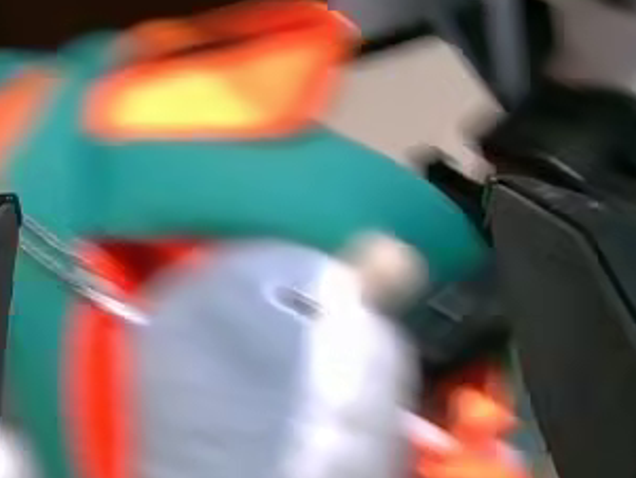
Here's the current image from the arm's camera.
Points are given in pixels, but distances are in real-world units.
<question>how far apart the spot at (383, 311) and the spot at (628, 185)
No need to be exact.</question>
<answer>Around 9cm.</answer>
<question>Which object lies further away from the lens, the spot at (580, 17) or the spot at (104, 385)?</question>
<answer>The spot at (580, 17), I'd say.</answer>
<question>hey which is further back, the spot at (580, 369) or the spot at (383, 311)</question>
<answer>The spot at (383, 311), by depth.</answer>
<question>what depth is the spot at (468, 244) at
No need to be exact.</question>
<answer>Maybe 24cm.</answer>
